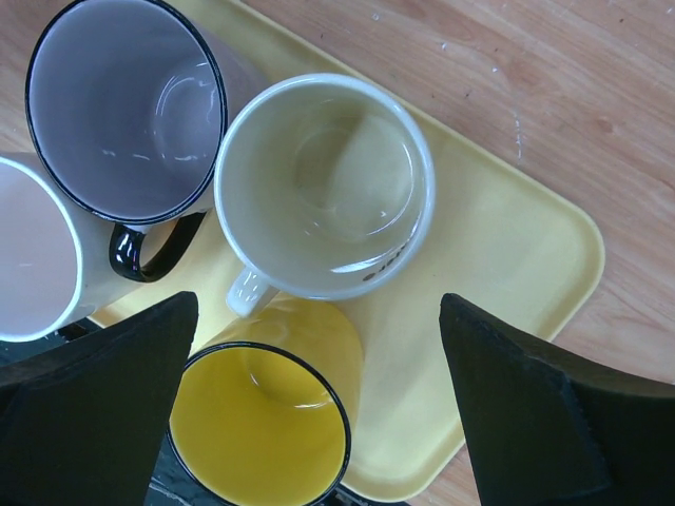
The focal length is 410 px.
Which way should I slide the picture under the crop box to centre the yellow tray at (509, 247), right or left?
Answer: Left
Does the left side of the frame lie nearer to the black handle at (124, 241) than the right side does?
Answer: Yes
